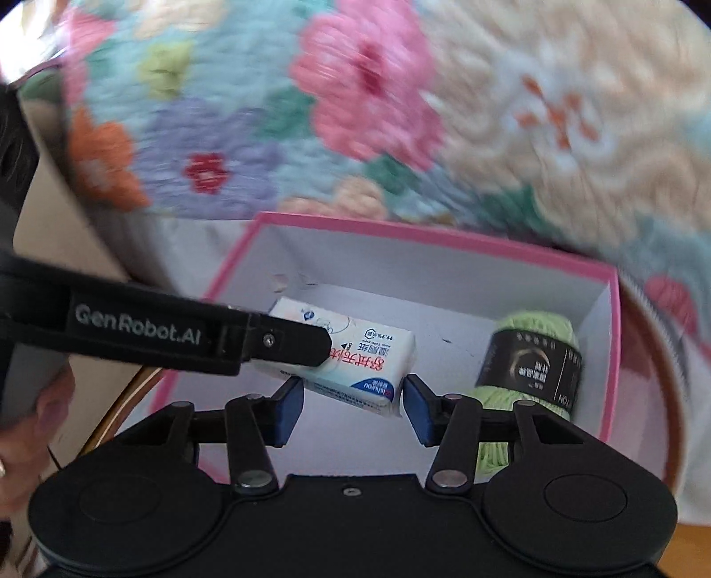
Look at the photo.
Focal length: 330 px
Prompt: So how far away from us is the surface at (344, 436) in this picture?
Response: About 10.0 inches.

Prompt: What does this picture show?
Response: A black gripper holds a small white packet with blue and red printing over a pink-rimmed white box containing green yarn, with a colorful floral textile behind.

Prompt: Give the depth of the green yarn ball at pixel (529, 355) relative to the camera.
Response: About 7.3 inches.

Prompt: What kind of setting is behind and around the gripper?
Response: An open white box with a pink rim sits in front of a colorful floral textile.

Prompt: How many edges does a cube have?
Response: 12 edges

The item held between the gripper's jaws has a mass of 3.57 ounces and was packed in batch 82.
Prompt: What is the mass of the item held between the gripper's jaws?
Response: 3.57 ounces

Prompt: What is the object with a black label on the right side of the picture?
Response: A skein of light green yarn

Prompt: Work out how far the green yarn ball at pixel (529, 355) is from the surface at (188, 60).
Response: About 13.5 inches.

